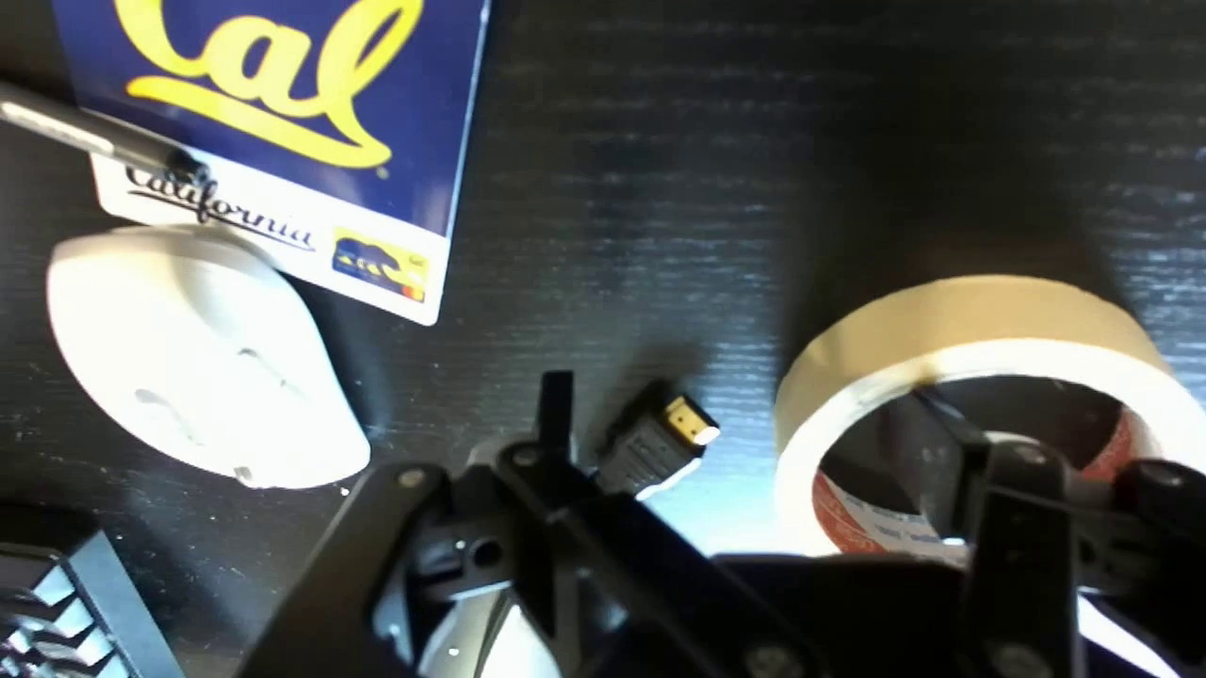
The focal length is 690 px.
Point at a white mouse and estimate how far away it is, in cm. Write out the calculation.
Pixel: (189, 349)
Opposite edges: (100, 406), (310, 313)
Span in pixels = sqrt((310 - 100)**2 + (406 - 313)**2) = 230 px
Actual span ~ 6.4 cm
Depth = focal length * actual span / span in pixels = 690 * 6.4 / 230 = 19.2 cm
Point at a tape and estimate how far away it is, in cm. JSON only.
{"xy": [989, 315], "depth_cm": 15.2}
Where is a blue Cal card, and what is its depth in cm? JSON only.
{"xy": [284, 133], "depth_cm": 16.3}
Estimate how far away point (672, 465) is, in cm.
19.9
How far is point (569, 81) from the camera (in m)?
0.147
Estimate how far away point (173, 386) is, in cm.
18.2
